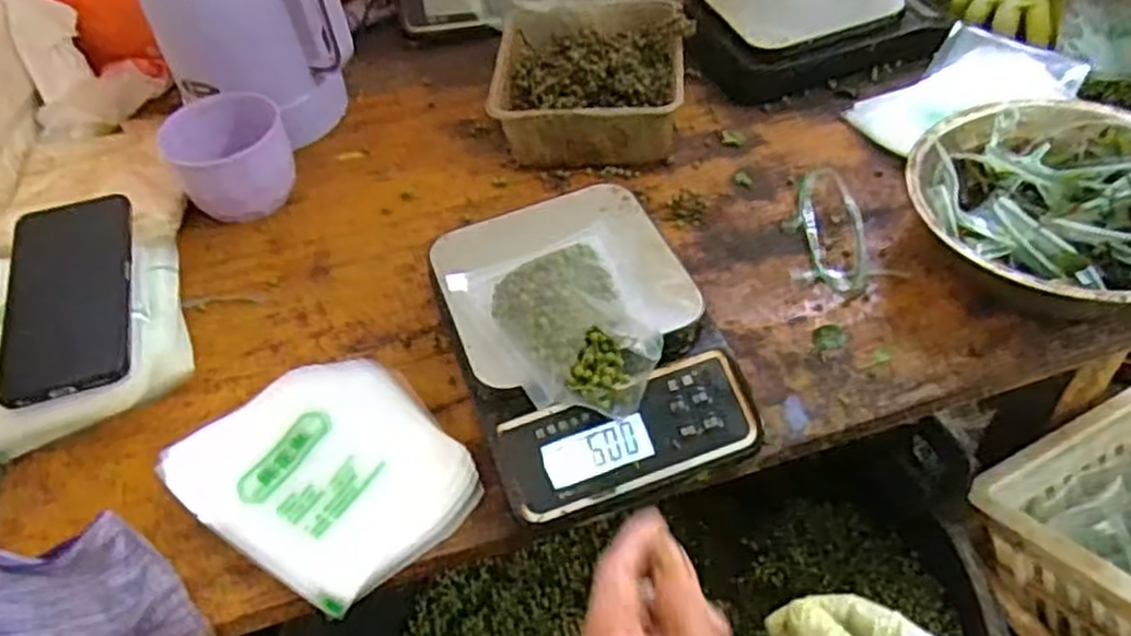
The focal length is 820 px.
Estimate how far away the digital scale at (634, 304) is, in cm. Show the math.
Endpoints: (544, 200), (643, 491)
Physical size ≈ 19.1 cm
Apparent size = √((643 - 544)² + (491 - 200)²) = 307 px
Depth = focal length × physical size / apparent size = 820 × 19.1 / 307 = 51.0 cm
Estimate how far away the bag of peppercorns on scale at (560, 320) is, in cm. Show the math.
Endpoints: (514, 266), (630, 415)
Physical size ≈ 10.6 cm
Apparent size = √((630 - 514)² + (415 - 266)²) = 189 px
Depth = focal length × physical size / apparent size = 820 × 10.6 / 189 = 46.0 cm
